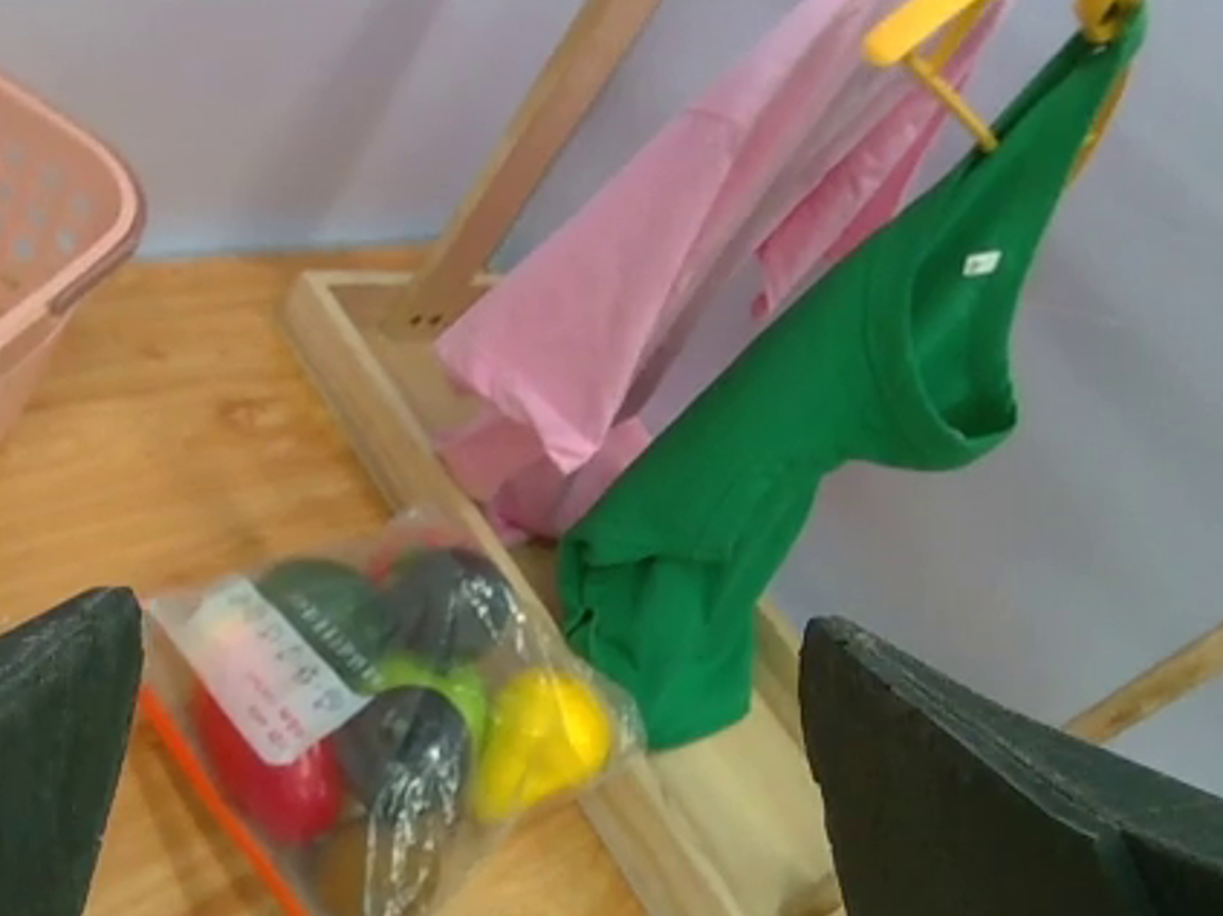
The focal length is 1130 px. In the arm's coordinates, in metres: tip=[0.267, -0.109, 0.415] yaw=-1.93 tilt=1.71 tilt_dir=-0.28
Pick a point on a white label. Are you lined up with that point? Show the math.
White label: at (261, 671)
Going straight down, the gripper lands: below the picture
Offset right in the picture ≈ 0.054 m
Offset up in the picture ≈ 0.260 m
Picture right, in the arm's axes = (cos(yaw), sin(yaw)) = (cos(-1.93), sin(-1.93)) = (-0.352, -0.936)
Picture up, in the arm's axes = (-sin(yaw), cos(yaw)) = (0.936, -0.352)
Move = offset right × picture right + offset up × picture up = 0.054 × (-0.352, -0.936) + 0.260 × (0.936, -0.352) = (0.224, -0.142) m
Goal = tip + move = (0.267, -0.109) + (0.224, -0.142) = (0.491, -0.251) m
Distance to move = √(0.224² + (-0.142)²) = 0.265 m
Lined up (within 0.02 m)? 0.265 ≥ 0.02, so no
